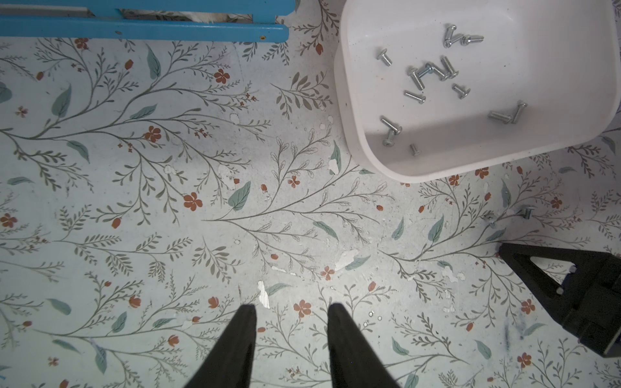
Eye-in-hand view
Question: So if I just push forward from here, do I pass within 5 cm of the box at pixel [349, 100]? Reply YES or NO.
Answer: NO.

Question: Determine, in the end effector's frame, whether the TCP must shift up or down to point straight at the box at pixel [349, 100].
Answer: Up.

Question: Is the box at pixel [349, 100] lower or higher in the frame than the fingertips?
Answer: Higher.

